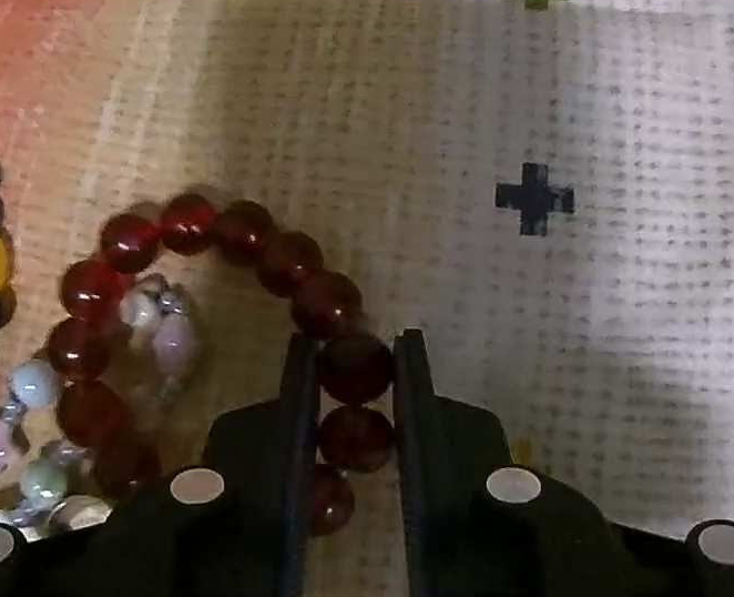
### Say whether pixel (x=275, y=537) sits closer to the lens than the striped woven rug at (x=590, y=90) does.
Yes.

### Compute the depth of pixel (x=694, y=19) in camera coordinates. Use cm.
14.6 cm.

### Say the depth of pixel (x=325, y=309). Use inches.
5.0 in.

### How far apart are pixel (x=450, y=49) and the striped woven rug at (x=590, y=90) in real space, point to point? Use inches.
1.3 in.

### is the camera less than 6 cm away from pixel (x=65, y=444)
No.

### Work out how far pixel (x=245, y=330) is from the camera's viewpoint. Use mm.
137 mm.

